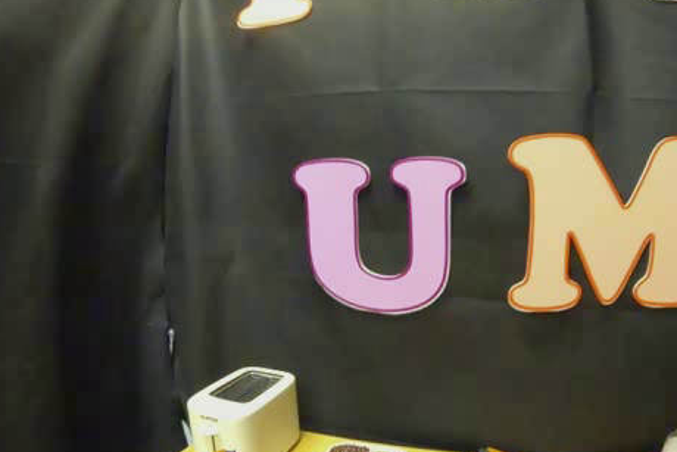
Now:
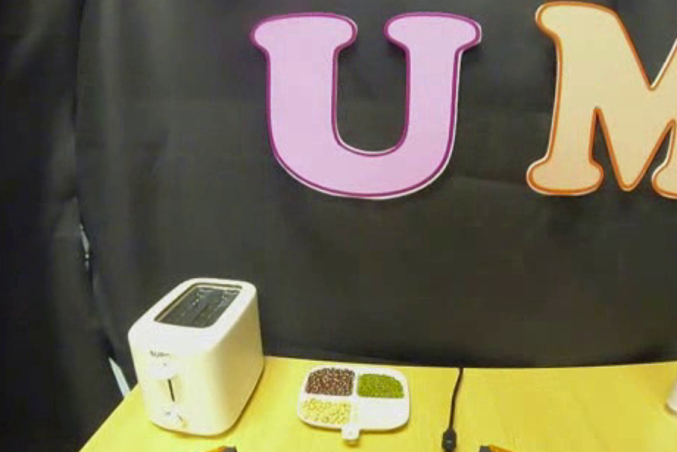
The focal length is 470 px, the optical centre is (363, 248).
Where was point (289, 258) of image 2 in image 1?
[327, 357]
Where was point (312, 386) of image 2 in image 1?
out of view
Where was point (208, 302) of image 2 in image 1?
[255, 385]
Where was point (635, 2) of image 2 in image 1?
[611, 118]
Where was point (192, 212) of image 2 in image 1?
[252, 315]
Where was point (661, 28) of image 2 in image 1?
[637, 142]
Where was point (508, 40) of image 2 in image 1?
[491, 174]
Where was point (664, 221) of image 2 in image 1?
[655, 326]
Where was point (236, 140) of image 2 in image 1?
[286, 259]
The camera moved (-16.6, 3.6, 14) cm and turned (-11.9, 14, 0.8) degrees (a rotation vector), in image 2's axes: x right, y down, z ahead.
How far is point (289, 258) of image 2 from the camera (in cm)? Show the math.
In image 1: (327, 357)
Lens distortion: too large to triangulate
Depth by eye: about 70.4 cm
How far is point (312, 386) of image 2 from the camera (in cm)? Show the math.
In image 1: out of view, so can't triangulate
Depth by eye: about 63.4 cm
